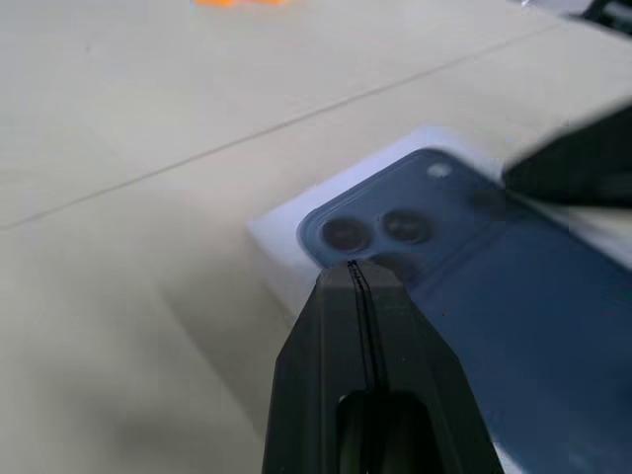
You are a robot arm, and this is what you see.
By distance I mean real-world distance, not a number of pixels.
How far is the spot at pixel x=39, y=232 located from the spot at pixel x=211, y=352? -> Around 8 cm
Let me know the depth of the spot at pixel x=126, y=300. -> Around 13 cm
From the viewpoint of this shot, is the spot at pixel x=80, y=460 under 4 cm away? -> No
